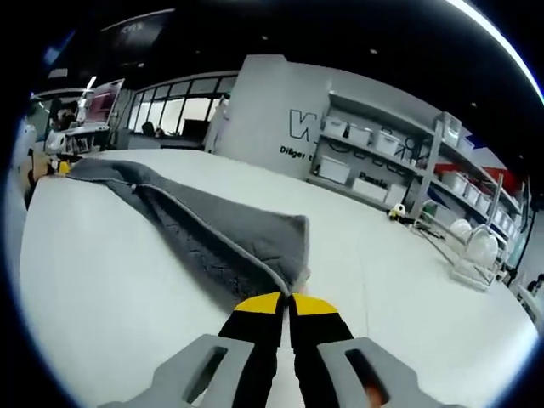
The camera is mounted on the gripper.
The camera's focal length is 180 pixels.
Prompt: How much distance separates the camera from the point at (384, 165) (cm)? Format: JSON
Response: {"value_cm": 231.7}

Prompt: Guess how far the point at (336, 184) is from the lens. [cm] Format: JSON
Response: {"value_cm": 208.9}

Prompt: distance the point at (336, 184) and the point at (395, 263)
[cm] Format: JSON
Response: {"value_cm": 186.3}

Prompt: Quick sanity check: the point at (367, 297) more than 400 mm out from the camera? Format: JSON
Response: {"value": false}

